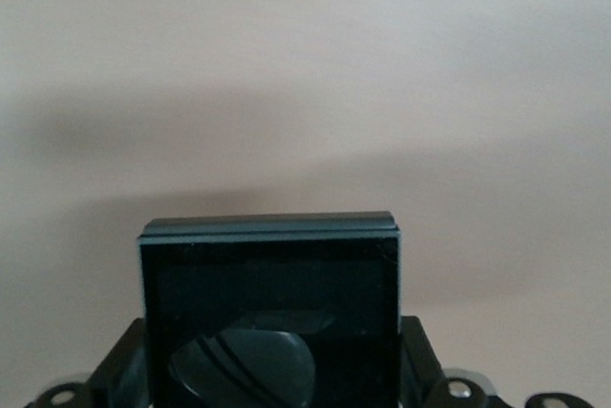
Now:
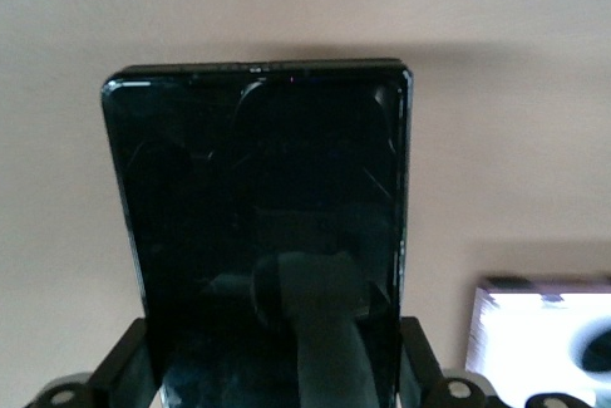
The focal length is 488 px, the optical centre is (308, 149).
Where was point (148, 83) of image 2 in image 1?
moved
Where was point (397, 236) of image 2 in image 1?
moved
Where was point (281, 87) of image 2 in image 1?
moved
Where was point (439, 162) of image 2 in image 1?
out of view
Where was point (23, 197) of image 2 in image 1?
out of view
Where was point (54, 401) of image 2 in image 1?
on the gripper
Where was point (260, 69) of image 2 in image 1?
moved
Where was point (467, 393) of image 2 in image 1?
on the gripper
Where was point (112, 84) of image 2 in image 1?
moved
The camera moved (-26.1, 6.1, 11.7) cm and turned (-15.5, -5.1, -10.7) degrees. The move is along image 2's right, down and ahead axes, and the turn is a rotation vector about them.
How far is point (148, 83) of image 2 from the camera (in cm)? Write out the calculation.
Match in image 1: it moved, so can't triangulate
Estimated depth ≈ 11.1 cm
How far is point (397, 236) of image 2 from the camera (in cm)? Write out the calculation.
Match in image 1: it moved, so can't triangulate
Estimated depth ≈ 12.2 cm
